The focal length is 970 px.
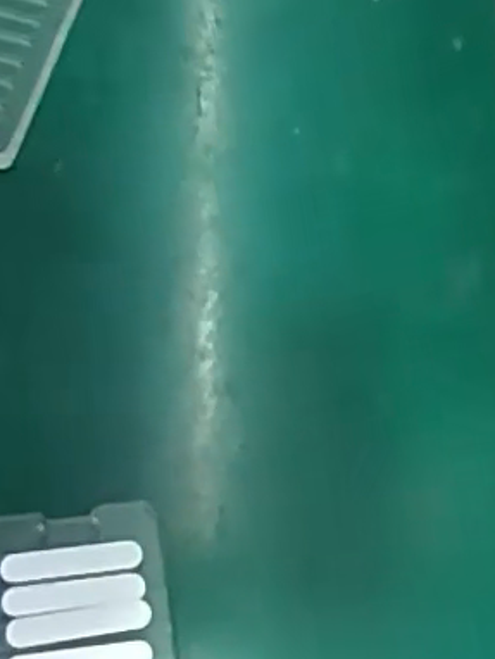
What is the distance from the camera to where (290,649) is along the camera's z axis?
35.3 centimetres

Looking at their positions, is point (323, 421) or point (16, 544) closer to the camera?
point (16, 544)

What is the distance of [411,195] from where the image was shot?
1.412 feet

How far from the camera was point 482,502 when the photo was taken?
1.236ft

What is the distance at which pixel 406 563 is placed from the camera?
36.8cm

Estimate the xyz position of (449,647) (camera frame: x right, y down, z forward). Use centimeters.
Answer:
(7.4, 11.8, 35.7)

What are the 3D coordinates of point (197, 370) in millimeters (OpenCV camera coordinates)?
(-20, 17, 393)

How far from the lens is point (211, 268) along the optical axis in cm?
41.1

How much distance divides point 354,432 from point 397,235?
0.300ft

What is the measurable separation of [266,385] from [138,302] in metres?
0.063

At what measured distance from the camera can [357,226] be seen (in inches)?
16.65

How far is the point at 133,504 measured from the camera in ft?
1.180

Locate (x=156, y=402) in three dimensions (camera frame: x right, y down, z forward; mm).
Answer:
(-37, 29, 384)

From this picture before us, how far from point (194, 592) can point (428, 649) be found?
8.9 cm

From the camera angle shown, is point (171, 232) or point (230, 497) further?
point (171, 232)

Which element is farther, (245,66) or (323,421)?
(245,66)

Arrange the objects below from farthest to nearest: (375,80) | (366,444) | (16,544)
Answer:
1. (375,80)
2. (366,444)
3. (16,544)

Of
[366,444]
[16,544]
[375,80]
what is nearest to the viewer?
[16,544]

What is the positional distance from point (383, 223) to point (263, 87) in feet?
0.282

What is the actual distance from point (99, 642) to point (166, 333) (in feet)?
0.411

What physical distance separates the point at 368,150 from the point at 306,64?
5.3cm

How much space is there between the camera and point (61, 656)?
0.335 m

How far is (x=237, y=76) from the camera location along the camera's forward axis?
449 millimetres
